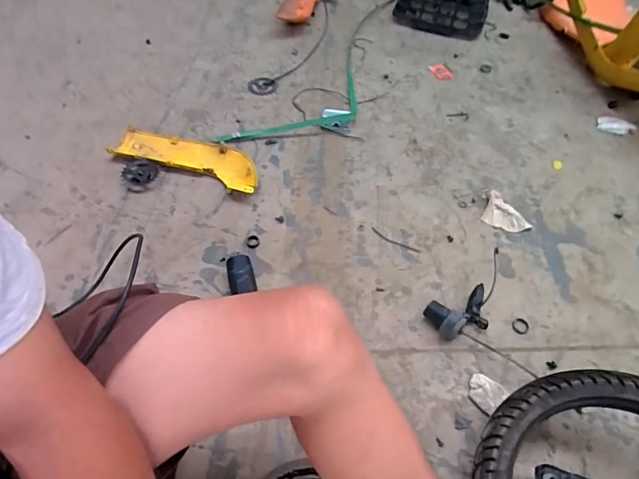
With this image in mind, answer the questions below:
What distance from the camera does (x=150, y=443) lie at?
1.167ft

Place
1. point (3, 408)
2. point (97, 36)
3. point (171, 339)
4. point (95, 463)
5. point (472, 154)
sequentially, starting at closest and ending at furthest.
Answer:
point (3, 408), point (95, 463), point (171, 339), point (472, 154), point (97, 36)

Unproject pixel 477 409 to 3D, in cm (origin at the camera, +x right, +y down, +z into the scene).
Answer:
(26.2, 28.2, 67.7)

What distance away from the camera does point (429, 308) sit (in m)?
0.741

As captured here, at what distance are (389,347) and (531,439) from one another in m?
0.258

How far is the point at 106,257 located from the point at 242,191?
0.304 m

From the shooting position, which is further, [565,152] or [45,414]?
[565,152]

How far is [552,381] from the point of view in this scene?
0.611 meters

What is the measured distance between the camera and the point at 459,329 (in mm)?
732

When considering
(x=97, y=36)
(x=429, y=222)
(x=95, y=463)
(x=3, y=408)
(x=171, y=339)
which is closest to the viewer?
(x=3, y=408)

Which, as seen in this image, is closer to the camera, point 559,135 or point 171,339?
point 171,339

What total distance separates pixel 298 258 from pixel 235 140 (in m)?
0.349

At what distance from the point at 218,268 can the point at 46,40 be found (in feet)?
3.164

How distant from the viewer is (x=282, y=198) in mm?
888

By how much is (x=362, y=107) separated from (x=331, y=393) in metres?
0.847

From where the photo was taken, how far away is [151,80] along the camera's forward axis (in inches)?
40.55

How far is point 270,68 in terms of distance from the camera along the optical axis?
42.24 inches

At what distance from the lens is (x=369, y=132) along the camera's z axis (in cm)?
102.2

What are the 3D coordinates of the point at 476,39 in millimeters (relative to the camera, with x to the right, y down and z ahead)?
(511, -654, 1294)

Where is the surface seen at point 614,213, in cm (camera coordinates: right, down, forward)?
(67.8, -6.0, 93.3)

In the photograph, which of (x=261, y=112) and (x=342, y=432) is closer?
(x=342, y=432)

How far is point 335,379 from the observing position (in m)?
0.378

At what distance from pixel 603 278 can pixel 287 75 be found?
0.879 meters
